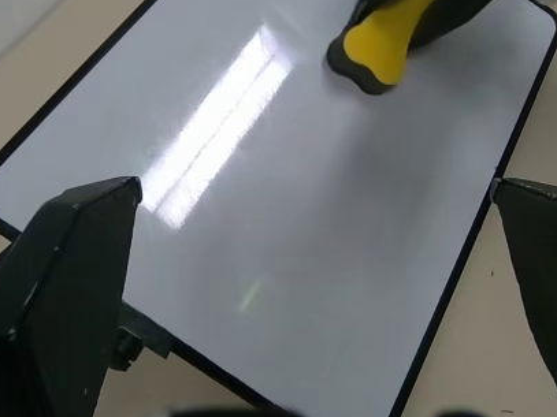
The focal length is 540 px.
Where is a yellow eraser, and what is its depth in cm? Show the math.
Position in the image: (385, 45)
Endpoints: (348, 77), (432, 3)
Apparent size = sqrt((432 - 348)**2 + (77 - 3)**2) = 112 px
Actual size ~ 5.7 cm
Distance = focal length * actual size / apparent size = 540 * 5.7 / 112 = 27.5 cm
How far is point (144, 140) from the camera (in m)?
0.251
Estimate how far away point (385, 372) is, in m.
0.234
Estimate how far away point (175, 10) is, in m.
0.290
